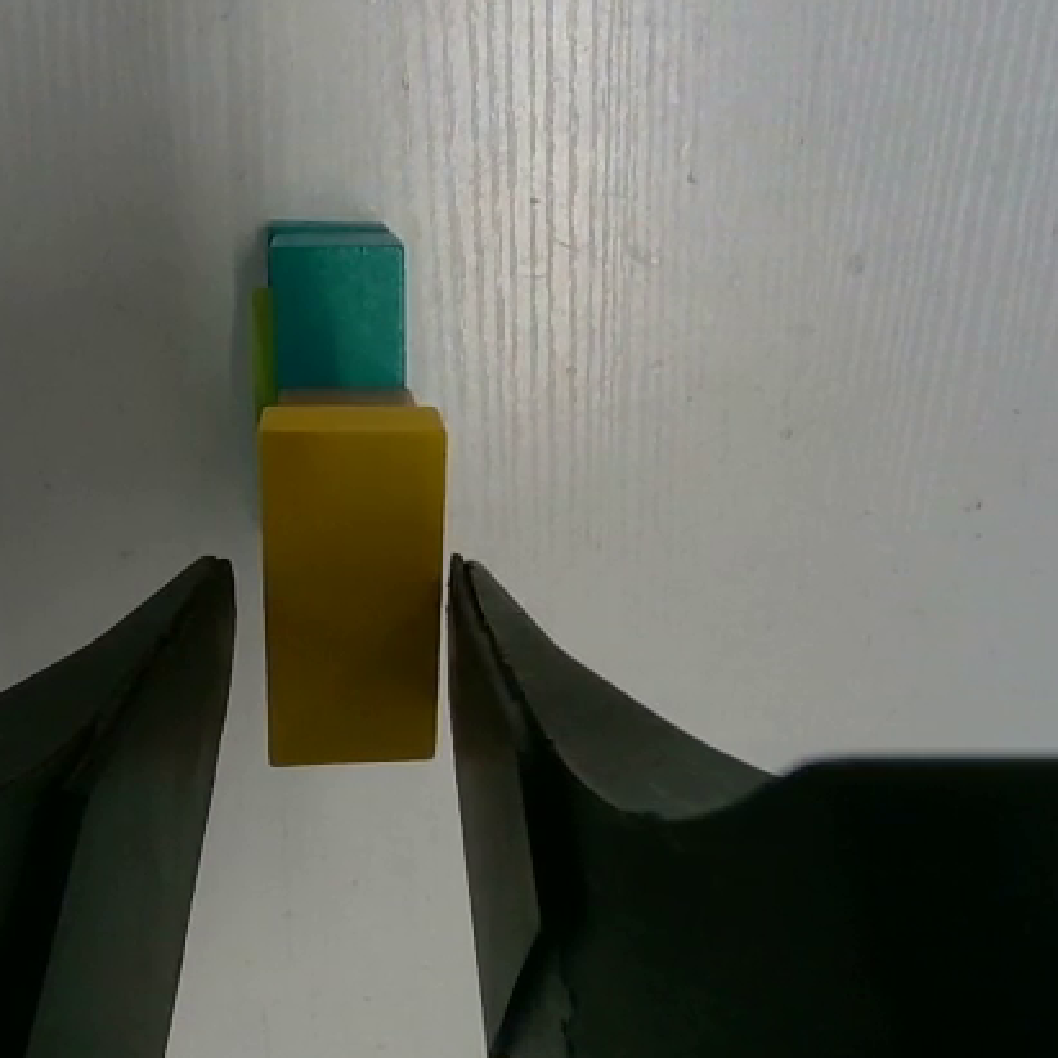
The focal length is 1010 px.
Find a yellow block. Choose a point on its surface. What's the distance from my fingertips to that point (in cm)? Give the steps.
Where the fingertips would meet: pixel (339, 580), depth: about 14.9 cm
Yellow block: pixel (348, 472), depth: about 13.9 cm
Ahead = object depth - fingertip depth = 13.9 - 14.9 = -1.0 cm
Right of the fingertips: about 0.2 cm
Down from the fingertips: about -1.6 cm
Total distance = sqrt(ahead^2 + right^2 + down^2) = sqrt((-1.0)^2 + 0.2^2 + (-1.6)^2) = 1.9 cm
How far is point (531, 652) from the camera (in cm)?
10.5
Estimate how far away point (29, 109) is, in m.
0.205
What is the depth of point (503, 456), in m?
0.235
